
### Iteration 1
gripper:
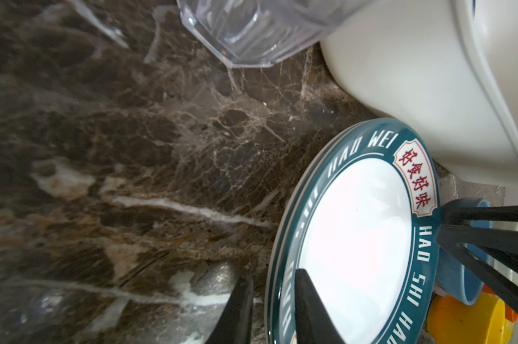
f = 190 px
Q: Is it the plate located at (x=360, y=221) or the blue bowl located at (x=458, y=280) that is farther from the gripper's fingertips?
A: The blue bowl.

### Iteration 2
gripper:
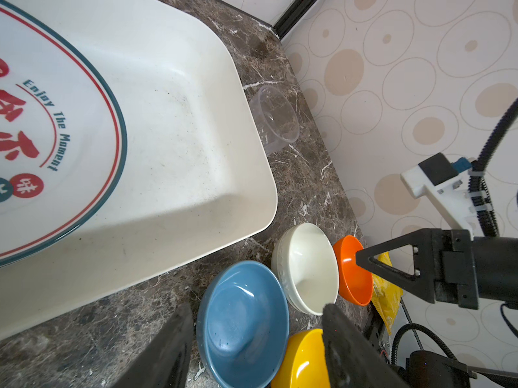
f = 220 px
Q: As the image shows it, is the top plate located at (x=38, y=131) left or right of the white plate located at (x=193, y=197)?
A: Left.

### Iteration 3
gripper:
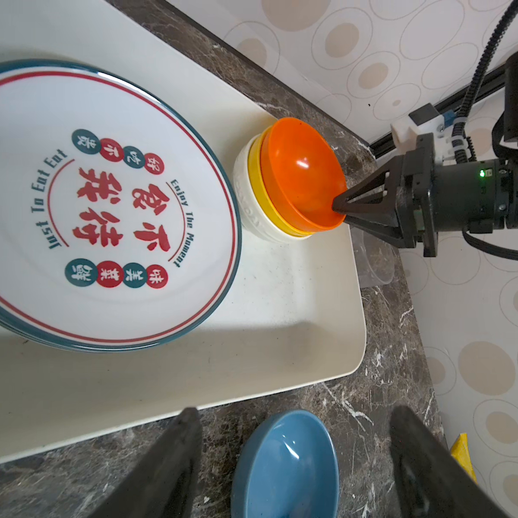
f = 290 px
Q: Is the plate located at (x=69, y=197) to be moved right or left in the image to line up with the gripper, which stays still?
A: Right.
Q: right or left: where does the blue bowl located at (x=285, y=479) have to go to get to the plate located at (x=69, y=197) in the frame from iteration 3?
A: Left.
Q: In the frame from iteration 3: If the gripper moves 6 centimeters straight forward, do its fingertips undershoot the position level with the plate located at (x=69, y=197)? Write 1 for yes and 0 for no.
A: 1
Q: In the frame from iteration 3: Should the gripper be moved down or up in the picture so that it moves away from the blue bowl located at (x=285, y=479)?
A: Up.
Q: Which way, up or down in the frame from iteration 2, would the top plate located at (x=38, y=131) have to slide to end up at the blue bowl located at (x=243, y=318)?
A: Down.
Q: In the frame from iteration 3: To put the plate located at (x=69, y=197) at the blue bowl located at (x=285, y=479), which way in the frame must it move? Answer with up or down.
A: Down.
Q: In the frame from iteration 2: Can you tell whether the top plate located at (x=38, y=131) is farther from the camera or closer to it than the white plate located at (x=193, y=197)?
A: Closer.
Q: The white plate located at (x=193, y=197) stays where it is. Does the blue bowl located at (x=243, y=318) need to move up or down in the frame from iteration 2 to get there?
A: Up.
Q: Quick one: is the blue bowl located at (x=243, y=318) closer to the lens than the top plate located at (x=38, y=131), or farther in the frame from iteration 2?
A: Farther.
